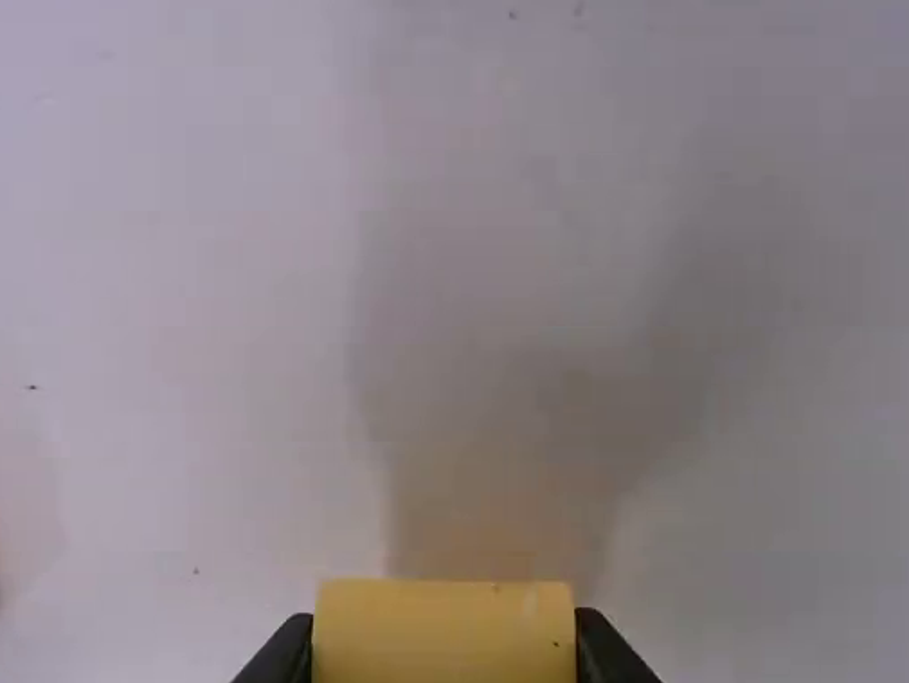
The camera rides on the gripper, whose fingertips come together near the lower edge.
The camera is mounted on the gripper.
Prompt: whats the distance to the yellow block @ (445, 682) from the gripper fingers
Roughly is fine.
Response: approx. 1 cm

